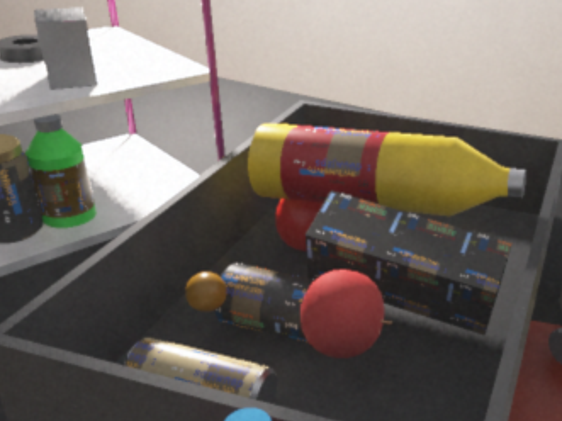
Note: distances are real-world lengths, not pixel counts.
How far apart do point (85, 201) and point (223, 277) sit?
0.983 ft

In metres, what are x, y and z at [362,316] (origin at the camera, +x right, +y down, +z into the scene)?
(0.073, 0.094, 0.594)

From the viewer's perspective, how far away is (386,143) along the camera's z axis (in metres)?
0.74

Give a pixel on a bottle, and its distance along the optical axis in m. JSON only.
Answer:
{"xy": [376, 168], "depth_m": 0.736}

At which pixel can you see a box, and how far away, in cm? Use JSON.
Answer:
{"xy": [410, 260], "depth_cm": 65.4}

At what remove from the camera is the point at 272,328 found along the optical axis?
708mm

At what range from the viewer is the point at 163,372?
63.2 centimetres

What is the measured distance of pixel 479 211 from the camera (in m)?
0.96

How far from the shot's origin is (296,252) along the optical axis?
0.89m

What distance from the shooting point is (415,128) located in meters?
0.97

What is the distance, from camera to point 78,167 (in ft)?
3.04

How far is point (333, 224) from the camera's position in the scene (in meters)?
0.69

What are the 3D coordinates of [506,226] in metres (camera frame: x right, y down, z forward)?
(0.317, 0.022, 0.915)
